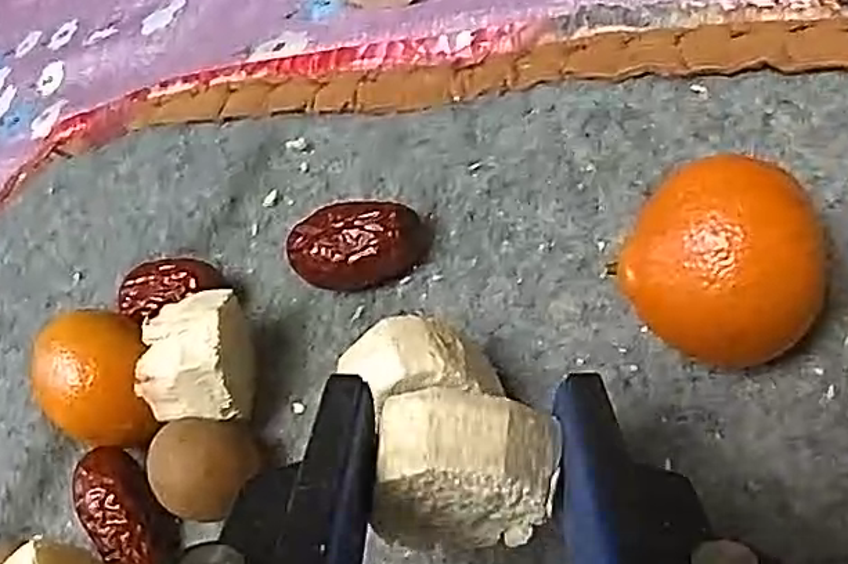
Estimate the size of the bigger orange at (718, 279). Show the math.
Actual span ≈ 3.4 cm
Edge pixels: (672, 349), (790, 173)
Span in pixels = √((790 − 672)² + (349 − 173)²) = 212 px
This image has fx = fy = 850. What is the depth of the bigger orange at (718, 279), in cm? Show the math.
Distance from the camera = focal length × actual span / span in pixels = 850 × 3.4 / 212 = 13.6 cm
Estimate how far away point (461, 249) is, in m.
0.181
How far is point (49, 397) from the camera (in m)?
0.167
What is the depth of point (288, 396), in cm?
17.5
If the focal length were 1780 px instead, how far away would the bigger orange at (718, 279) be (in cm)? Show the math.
Distance from the camera = focal length × actual span / span in pixels = 1780 × 3.4 / 212 = 28.5 cm
